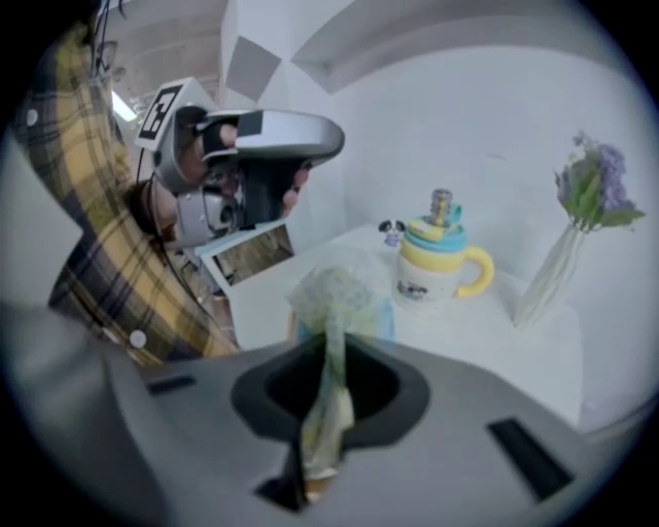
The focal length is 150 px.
Q: Of the two, the point at (336, 251) and the point at (235, 269), which is closest to the camera?
A: point at (336, 251)
Q: Okay, the point at (462, 235) versus the point at (475, 235): which one's closer to the camera?
A: point at (462, 235)
Q: How far back from the lens is the point at (472, 206)? Report lengths in centimetres. Digits only.
A: 31.9
